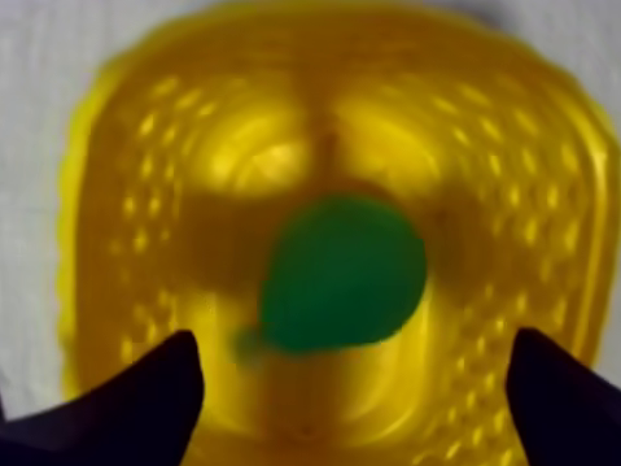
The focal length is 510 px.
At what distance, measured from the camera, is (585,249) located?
165 millimetres

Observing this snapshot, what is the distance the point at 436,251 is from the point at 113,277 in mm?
151

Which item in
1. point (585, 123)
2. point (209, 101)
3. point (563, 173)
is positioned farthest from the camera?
point (209, 101)

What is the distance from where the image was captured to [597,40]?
23.4 centimetres

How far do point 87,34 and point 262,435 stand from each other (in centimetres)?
22.3

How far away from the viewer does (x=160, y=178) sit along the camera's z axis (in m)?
0.191

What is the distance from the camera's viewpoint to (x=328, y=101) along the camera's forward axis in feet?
0.723

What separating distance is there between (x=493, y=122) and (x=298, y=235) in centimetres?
9.9

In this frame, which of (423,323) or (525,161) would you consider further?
(423,323)

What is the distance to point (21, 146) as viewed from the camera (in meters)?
0.228

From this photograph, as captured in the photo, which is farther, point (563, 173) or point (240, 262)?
point (240, 262)

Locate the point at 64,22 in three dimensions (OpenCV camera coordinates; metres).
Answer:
(-0.128, -0.105, 0.219)

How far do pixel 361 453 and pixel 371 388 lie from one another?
38 mm

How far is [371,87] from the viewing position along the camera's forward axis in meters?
0.212

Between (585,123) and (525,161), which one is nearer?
(585,123)

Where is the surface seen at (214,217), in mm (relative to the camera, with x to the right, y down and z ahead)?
(-45, -7, 232)

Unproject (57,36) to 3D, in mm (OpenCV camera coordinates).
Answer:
(-131, -98, 220)

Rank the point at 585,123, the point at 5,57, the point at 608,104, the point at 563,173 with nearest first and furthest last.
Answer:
the point at 585,123, the point at 563,173, the point at 5,57, the point at 608,104

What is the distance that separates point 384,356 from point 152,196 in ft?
0.455

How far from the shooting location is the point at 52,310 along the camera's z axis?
0.242m

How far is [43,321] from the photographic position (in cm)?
24.1

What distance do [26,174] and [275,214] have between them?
13.3 cm

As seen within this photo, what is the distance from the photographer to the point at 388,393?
0.827ft
